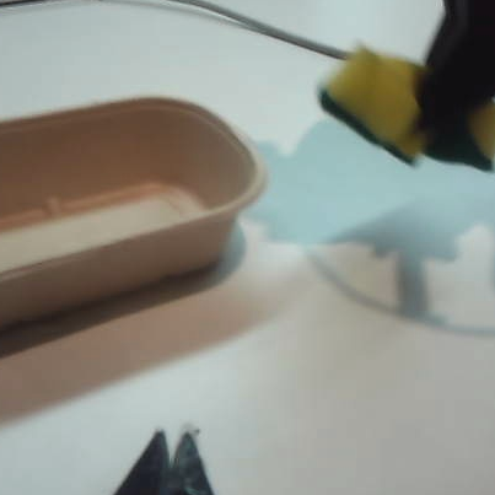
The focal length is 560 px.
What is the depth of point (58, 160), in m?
0.302
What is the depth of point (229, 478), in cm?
20.2
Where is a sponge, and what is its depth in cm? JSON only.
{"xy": [370, 93], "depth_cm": 25.4}
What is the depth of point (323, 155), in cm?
36.5
